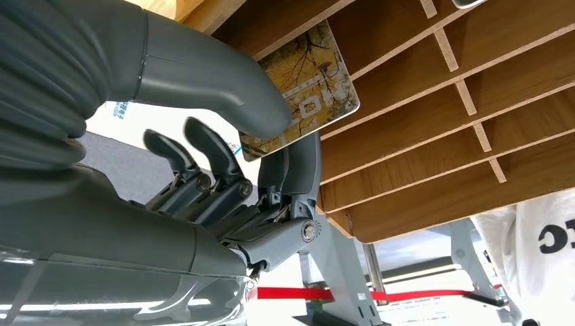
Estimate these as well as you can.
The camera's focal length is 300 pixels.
**Question:** Compare the depth of the point at 327,227 and the point at 428,312. Which is farther?
**Answer:** That would be the point at 428,312.

**Question:** Where along the depth axis is the point at 472,256, counting from the camera?
**Answer:** Looks like 3.08 meters.

**Question:** Using depth, how far is the point at 472,256 from the point at 428,312?
**Answer:** About 4.65 meters apart.

